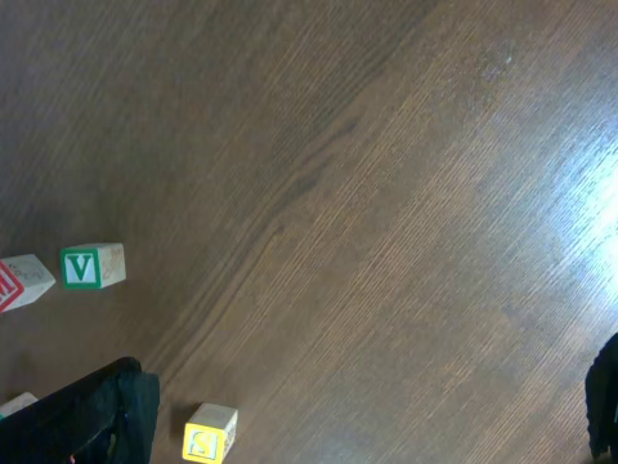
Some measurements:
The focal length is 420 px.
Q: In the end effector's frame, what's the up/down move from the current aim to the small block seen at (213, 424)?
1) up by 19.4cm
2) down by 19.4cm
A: 2
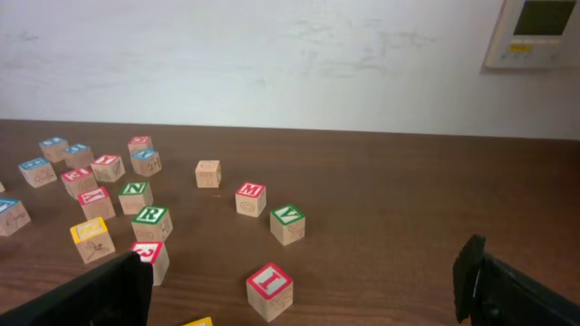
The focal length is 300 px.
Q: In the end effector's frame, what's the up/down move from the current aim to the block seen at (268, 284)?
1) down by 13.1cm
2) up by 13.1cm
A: 1
